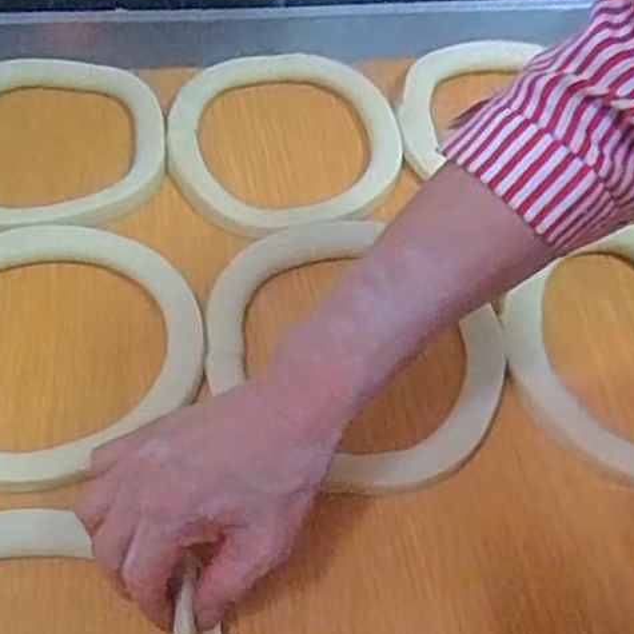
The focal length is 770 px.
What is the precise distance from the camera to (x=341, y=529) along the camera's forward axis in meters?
0.402

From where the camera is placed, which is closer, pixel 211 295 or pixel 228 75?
pixel 211 295

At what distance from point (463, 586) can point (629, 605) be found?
84 mm

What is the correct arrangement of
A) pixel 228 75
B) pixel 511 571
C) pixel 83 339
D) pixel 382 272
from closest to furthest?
pixel 382 272
pixel 511 571
pixel 83 339
pixel 228 75

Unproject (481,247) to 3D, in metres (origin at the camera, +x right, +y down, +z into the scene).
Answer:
(0.067, -0.028, 0.341)

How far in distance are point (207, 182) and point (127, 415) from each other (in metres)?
0.200

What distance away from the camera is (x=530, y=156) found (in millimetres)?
342

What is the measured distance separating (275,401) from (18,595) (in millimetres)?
166

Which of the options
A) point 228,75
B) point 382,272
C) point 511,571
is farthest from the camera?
point 228,75

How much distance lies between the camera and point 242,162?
578mm

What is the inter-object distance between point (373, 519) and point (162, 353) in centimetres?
15.9

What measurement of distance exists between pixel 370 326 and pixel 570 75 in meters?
0.128

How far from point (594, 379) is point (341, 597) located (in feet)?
0.673

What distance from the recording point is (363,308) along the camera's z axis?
1.131 feet

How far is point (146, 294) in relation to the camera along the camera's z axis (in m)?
0.482

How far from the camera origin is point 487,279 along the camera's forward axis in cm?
34.8

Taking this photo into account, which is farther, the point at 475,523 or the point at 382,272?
the point at 475,523

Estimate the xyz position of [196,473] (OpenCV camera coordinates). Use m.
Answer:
(-0.051, 0.066, 0.314)

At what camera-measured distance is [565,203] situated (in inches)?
13.48

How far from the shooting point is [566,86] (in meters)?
0.340

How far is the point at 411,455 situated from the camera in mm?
432

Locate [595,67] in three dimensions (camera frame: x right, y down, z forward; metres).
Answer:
(0.109, -0.099, 0.341)
